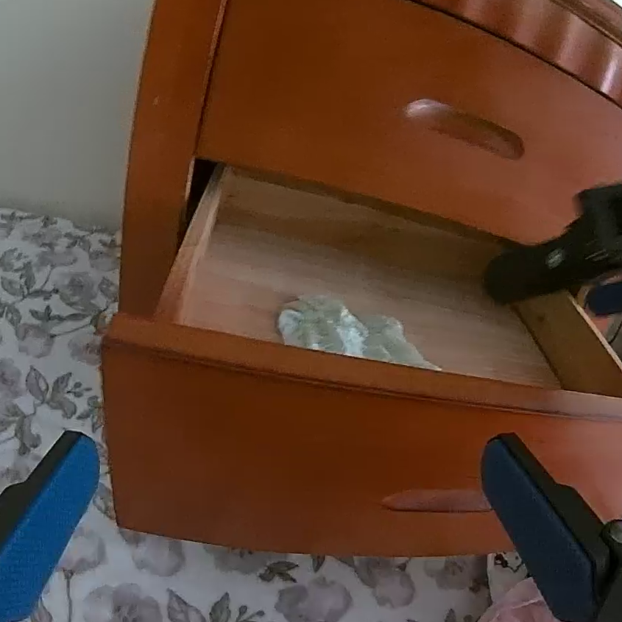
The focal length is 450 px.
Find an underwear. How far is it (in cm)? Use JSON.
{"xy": [348, 331], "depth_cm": 32.1}
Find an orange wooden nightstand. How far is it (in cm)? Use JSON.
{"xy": [171, 96], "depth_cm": 27.2}
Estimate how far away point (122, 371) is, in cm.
15.4
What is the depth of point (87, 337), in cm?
50.4
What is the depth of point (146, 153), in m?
0.294
